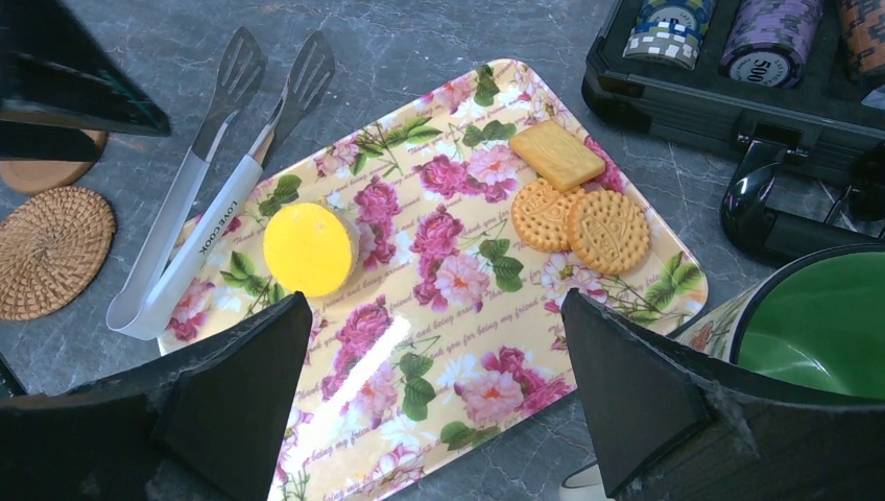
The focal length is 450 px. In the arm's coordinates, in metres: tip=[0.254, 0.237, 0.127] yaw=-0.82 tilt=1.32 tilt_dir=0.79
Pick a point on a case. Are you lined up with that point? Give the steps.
Case: at (800, 129)
Where the gripper would land if lowered straight down: (467, 365)
Error right in the image ≈ 0.178 m
Error up in the image ≈ 0.104 m
Image right, in the arm's axes = (cos(yaw), sin(yaw)) = (cos(-0.82), sin(-0.82)) = (0.682, -0.731)
Image up, in the arm's axes = (-sin(yaw), cos(yaw)) = (0.731, 0.682)
Move = error right * image right + error up * image up = 0.178 * (0.682, -0.731) + 0.104 * (0.731, 0.682) = (0.197, -0.059) m
Goal = tip + move = (0.254, 0.237) + (0.197, -0.059) = (0.451, 0.178) m
Length of the move = sqrt(0.197^2 + (-0.059)^2) = 0.206 m
Lined up (within 0.02 m)? 0.206 >= 0.02, so no
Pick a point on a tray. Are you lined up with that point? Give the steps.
Tray: at (437, 364)
Where the gripper would land if lowered straight down: (467, 365)
Error right in the image ≈ -0.016 m
Error up in the image ≈ 0.000 m
Image right, in the arm's axes = (cos(yaw), sin(yaw)) = (cos(-0.82), sin(-0.82)) = (0.682, -0.731)
Image up, in the arm's axes = (-sin(yaw), cos(yaw)) = (0.731, 0.682)
Move = error right * image right + error up * image up = -0.016 * (0.682, -0.731) + 0.000 * (0.731, 0.682) = (-0.011, 0.012) m
Goal = tip + move = (0.254, 0.237) + (-0.011, 0.012) = (0.243, 0.249) m
Length of the move = sqrt((-0.011)^2 + 0.012^2) = 0.016 m
Lined up (within 0.02 m)? 0.016 < 0.02, so yes
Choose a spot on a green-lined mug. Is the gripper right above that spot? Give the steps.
Green-lined mug: at (797, 331)
Where the gripper would land if lowered straight down: (467, 365)
Error right in the image ≈ 0.157 m
Error up in the image ≈ 0.005 m
Image right, in the arm's axes = (cos(yaw), sin(yaw)) = (cos(-0.82), sin(-0.82)) = (0.682, -0.731)
Image up, in the arm's axes = (-sin(yaw), cos(yaw)) = (0.731, 0.682)
Move = error right * image right + error up * image up = 0.157 * (0.682, -0.731) + 0.005 * (0.731, 0.682) = (0.111, -0.111) m
Goal = tip + move = (0.254, 0.237) + (0.111, -0.111) = (0.365, 0.126) m
Length of the move = sqrt(0.111^2 + (-0.111)^2) = 0.157 m
Lined up (within 0.02 m)? 0.157 >= 0.02, so no
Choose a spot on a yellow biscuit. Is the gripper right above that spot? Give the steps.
Yellow biscuit: at (551, 150)
Where the gripper would land if lowered straight down: (467, 365)
Error right in the image ≈ 0.057 m
Error up in the image ≈ 0.125 m
Image right, in the arm's axes = (cos(yaw), sin(yaw)) = (cos(-0.82), sin(-0.82)) = (0.682, -0.731)
Image up, in the arm's axes = (-sin(yaw), cos(yaw)) = (0.731, 0.682)
Move = error right * image right + error up * image up = 0.057 * (0.682, -0.731) + 0.125 * (0.731, 0.682) = (0.130, 0.044) m
Goal = tip + move = (0.254, 0.237) + (0.130, 0.044) = (0.384, 0.281) m
Length of the move = sqrt(0.130^2 + 0.044^2) = 0.137 m
Lined up (within 0.02 m)? 0.137 >= 0.02, so no
